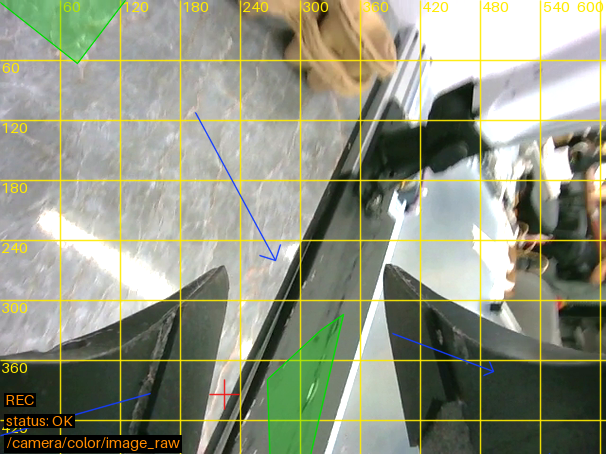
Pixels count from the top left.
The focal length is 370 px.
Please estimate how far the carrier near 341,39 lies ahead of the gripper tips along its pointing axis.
Approx. 0.288 m.
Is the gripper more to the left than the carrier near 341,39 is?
Yes.
